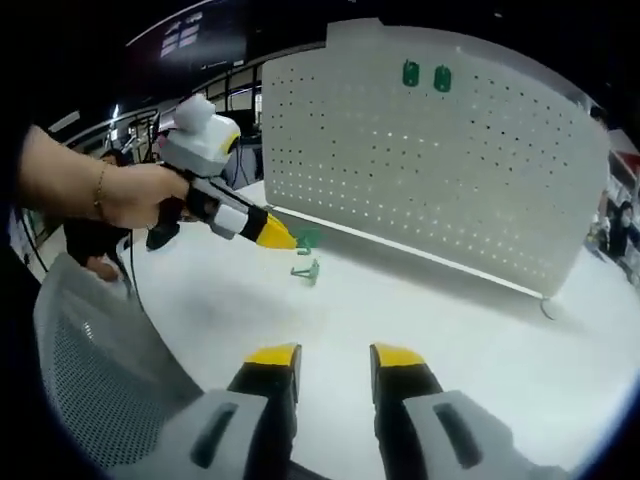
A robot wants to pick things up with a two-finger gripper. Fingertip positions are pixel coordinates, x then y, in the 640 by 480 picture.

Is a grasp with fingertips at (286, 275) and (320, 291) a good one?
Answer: No

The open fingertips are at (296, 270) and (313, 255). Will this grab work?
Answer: No

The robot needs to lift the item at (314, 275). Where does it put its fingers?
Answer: [[294, 273], [331, 271]]

